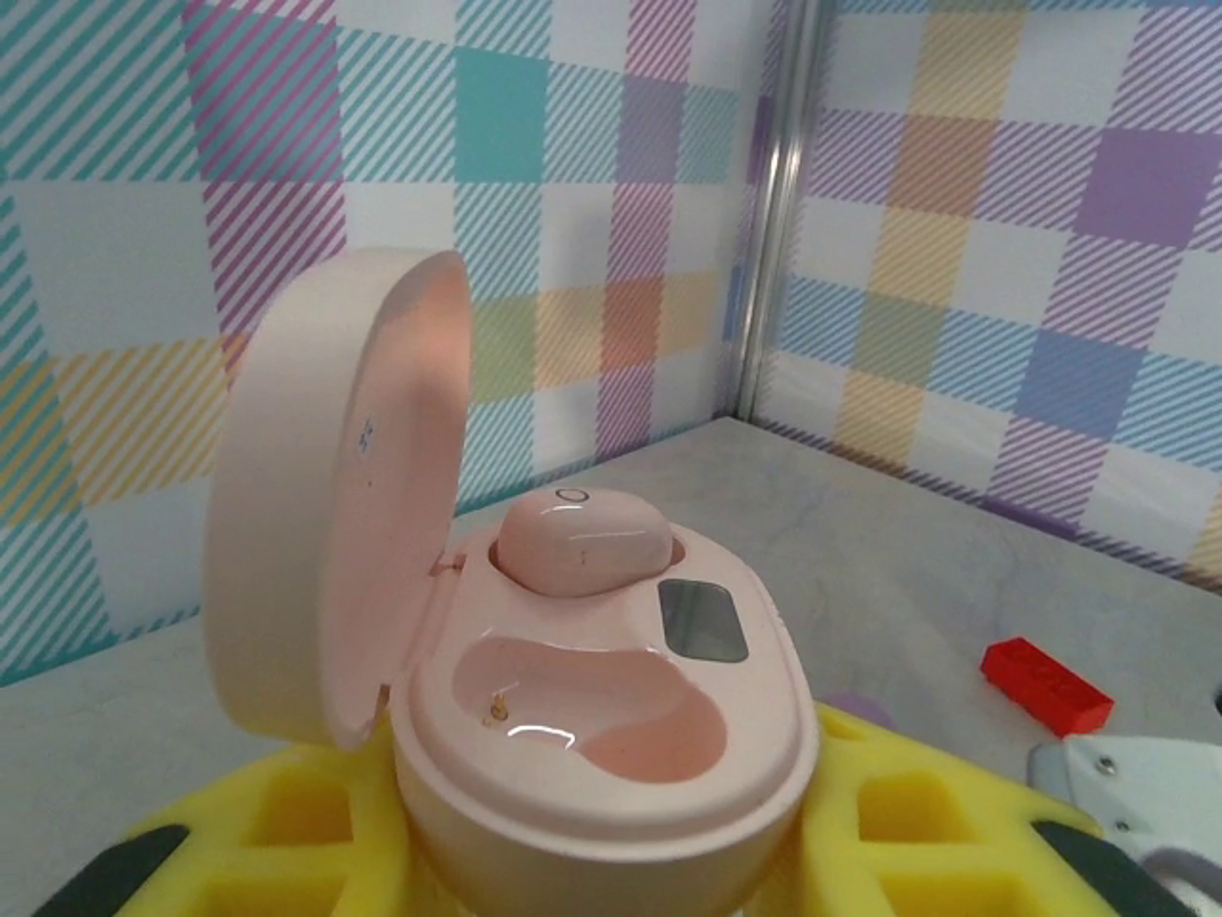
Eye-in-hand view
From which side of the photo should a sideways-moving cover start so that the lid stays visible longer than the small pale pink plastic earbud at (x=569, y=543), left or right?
right
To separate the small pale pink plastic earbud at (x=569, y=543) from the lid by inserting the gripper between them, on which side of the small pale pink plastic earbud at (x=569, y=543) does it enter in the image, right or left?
left
